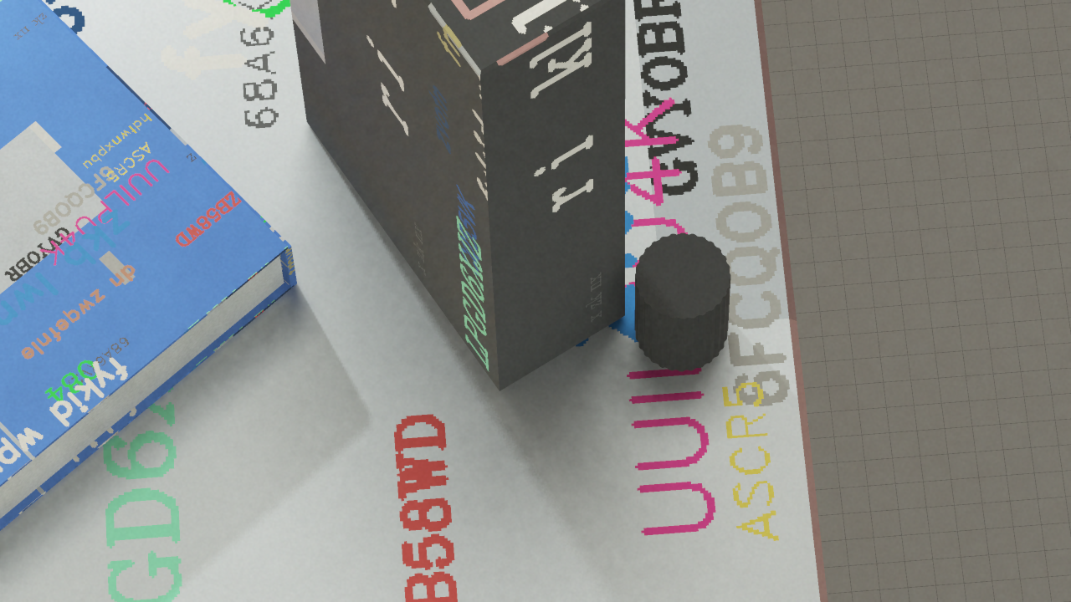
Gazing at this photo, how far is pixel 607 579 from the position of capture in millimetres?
1061

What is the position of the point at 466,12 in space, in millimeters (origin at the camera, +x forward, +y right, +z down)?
(939, -15, -61)

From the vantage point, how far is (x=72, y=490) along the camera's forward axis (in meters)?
1.074

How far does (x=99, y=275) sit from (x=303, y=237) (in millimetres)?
57

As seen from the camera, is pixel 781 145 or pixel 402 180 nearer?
pixel 402 180

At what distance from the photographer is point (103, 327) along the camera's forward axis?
1.067 meters

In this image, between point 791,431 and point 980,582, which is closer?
point 791,431

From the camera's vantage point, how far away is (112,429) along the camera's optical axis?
1079 millimetres

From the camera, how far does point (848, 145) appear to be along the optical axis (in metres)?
1.980

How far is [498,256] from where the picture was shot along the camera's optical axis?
3.330ft

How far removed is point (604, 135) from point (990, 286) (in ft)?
3.192

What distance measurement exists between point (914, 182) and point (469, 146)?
1014 mm

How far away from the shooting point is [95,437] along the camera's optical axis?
42.41 inches

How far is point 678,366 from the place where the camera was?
3.550 ft

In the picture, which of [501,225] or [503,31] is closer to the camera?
[503,31]

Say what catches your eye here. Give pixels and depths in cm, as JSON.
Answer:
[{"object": "cap", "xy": [682, 302], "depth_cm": 105.8}]

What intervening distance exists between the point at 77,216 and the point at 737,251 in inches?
6.42

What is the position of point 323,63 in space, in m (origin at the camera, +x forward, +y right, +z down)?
(1.061, -0.051, -0.057)
